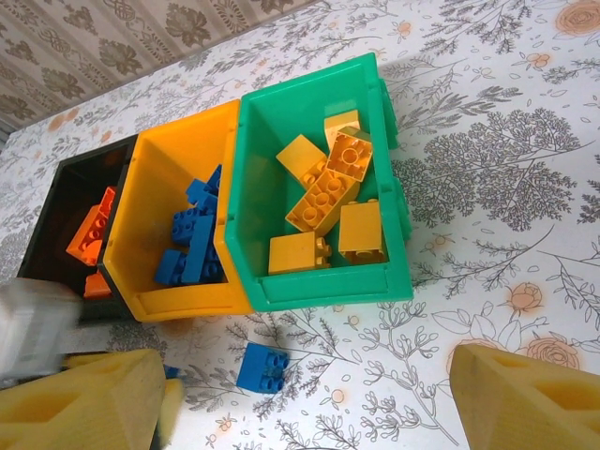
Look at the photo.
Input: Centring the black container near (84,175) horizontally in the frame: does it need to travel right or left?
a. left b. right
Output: b
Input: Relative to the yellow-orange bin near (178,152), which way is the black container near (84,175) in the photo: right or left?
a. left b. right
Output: a
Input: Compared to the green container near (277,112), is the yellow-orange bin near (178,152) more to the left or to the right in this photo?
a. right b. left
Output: b
